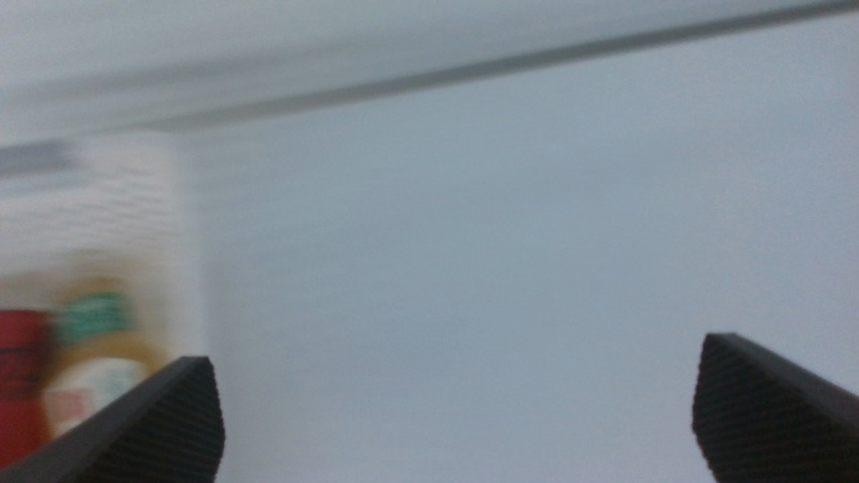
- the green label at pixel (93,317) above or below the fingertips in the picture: above
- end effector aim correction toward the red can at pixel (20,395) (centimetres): 24.2 to the left and 14.3 down
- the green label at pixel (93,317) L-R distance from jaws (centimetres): 22.1 to the left
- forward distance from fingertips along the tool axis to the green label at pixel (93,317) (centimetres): 25.2
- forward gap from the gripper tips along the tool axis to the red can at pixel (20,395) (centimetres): 19.9
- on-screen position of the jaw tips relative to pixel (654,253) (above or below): below
